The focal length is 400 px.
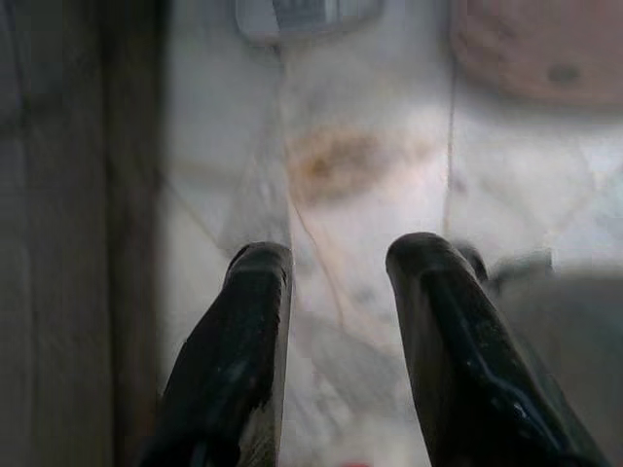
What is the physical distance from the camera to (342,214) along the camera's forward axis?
62.6 cm

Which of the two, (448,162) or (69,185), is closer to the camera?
(69,185)

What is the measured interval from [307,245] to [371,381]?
0.240 metres

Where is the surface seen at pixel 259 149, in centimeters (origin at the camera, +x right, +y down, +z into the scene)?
(-9.1, -13.7, 65.2)

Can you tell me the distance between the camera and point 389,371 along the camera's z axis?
622mm

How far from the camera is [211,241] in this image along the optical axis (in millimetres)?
677

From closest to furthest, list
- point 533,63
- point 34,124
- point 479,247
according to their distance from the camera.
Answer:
point 34,124, point 533,63, point 479,247

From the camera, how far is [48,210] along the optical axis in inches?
14.98

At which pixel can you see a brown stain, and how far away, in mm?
(340, 160), 624 mm

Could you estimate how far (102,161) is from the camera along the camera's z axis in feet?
1.502

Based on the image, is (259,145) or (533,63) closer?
(533,63)

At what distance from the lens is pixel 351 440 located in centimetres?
64.5

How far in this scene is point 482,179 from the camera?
582mm

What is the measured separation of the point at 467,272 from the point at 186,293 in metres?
0.675

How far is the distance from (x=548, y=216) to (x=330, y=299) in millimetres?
344

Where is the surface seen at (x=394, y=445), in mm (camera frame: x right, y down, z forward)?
(127, 340, 630)

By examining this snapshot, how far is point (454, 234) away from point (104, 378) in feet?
1.661

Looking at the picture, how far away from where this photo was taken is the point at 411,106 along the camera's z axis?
1.961 ft
